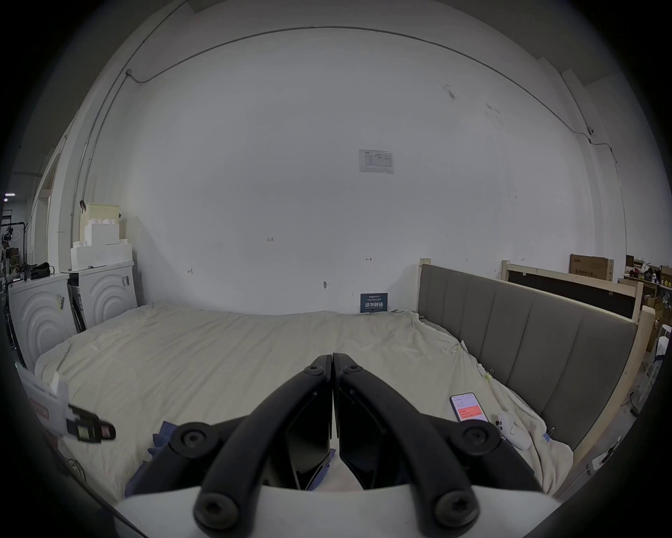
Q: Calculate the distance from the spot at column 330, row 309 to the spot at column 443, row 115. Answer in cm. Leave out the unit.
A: 170.6
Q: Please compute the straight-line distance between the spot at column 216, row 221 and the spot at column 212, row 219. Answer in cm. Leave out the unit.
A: 3.1
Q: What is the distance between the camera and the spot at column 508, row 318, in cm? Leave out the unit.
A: 42.3
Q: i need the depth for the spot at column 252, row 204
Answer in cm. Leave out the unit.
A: 114.3
